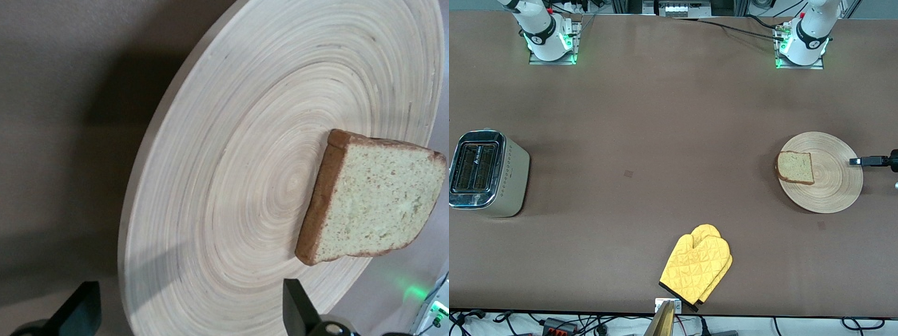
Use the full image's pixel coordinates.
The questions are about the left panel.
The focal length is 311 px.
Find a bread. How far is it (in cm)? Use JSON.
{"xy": [378, 206], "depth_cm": 27.1}
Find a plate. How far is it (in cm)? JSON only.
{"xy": [258, 135], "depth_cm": 19.3}
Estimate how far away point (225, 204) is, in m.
0.20
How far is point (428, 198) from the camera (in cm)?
29.4
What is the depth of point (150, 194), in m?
0.13
